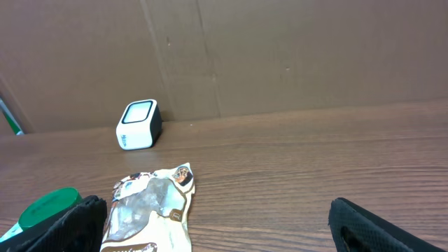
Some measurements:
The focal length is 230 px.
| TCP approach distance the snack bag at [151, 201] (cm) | 19 |
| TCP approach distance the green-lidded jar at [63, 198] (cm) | 15 |
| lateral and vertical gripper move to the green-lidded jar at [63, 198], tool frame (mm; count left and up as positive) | (208, -138) |
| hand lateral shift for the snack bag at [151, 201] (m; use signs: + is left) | 0.11 |
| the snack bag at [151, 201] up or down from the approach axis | down |
